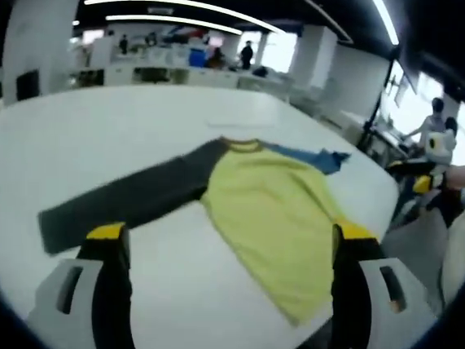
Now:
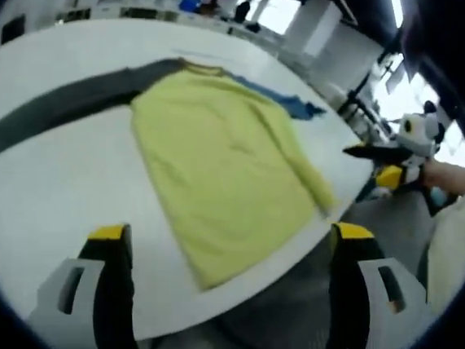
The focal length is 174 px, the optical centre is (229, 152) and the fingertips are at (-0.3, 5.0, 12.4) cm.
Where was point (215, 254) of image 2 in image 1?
[295, 303]
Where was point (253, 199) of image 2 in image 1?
[314, 259]
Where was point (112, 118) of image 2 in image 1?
[190, 216]
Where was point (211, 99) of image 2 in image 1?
[262, 180]
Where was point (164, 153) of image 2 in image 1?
[246, 242]
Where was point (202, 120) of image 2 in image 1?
[263, 204]
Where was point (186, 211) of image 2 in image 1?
[273, 280]
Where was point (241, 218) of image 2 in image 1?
[308, 276]
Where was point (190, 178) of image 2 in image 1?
[270, 257]
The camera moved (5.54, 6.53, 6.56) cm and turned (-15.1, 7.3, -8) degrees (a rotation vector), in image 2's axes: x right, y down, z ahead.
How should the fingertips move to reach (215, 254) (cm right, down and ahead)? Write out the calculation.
In image 1: (295, 303)
Lens distortion: too large to triangulate
Depth ≈ 14.0 cm
Right of the camera ≈ -1.3 cm
Down from the camera ≈ 9.3 cm
From the fingertips = (right, down, depth) - fingertips = (-1.3, 9.3, 14.0) - (-0.3, 5.0, 12.4) = (-1.0, 4.3, 1.6) cm
If I closed now, would that point be between the fingertips? no
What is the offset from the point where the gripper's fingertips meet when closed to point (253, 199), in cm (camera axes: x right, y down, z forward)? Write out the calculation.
In image 1: (314, 259)
Lens distortion: too large to triangulate
Depth ≈ 20.2 cm
Right of the camera ≈ 2.9 cm
Down from the camera ≈ 5.6 cm
From the fingertips = (right, down, depth) - fingertips = (2.9, 5.6, 20.2) - (-0.3, 5.0, 12.4) = (3.2, 0.6, 7.8) cm
If I closed now, would that point be between the fingertips? no
